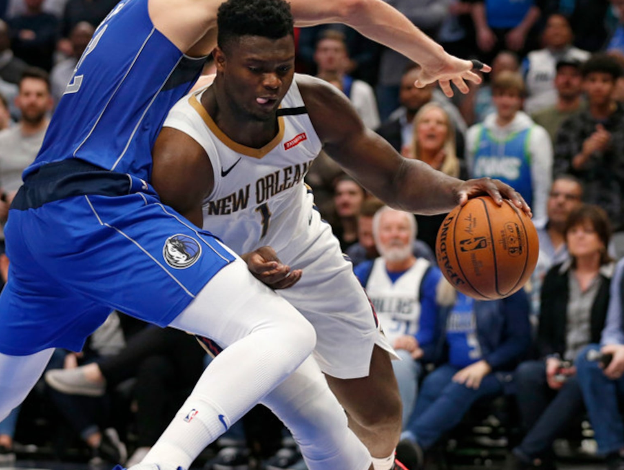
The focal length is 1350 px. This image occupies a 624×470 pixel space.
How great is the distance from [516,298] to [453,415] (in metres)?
0.75

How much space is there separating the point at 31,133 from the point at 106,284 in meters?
6.25

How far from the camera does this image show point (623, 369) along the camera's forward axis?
733 centimetres

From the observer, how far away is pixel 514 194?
12.4ft

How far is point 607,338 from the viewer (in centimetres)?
760

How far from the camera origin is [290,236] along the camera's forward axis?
410 centimetres

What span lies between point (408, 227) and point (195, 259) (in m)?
4.86

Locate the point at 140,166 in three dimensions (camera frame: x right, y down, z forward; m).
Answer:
(-0.42, -0.17, 3.32)

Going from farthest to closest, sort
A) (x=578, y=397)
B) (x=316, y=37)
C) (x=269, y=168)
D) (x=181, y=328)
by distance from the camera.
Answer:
(x=316, y=37)
(x=578, y=397)
(x=269, y=168)
(x=181, y=328)

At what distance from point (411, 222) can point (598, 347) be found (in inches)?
49.8

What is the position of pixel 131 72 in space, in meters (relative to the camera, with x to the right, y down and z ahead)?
(-0.44, -0.40, 3.29)

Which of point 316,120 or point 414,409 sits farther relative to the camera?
point 414,409

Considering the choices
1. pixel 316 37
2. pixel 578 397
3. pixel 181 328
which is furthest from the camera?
pixel 316 37

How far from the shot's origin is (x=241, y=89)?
3343mm

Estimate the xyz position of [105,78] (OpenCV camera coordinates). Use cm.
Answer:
(-50, -38, 329)

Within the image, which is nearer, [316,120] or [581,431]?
[316,120]

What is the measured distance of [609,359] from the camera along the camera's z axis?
7381 millimetres

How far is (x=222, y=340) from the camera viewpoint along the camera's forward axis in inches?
122

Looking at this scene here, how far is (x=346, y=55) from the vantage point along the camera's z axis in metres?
9.79

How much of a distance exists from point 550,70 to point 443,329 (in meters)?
2.85

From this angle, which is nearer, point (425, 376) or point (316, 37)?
point (425, 376)

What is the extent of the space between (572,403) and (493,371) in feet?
1.72

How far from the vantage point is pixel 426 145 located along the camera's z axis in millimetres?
8443
